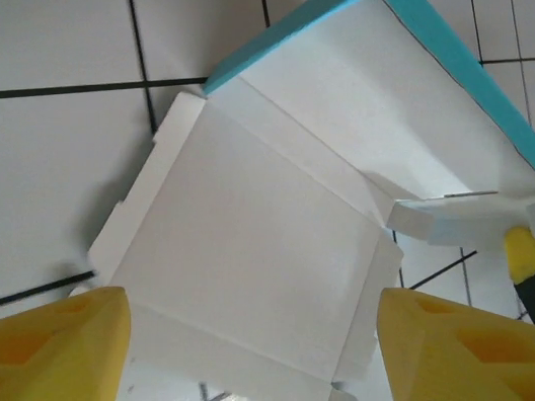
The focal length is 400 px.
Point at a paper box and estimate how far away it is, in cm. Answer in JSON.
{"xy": [246, 244], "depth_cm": 27.1}
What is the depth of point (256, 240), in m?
0.28
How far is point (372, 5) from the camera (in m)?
0.16
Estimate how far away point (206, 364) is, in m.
0.25
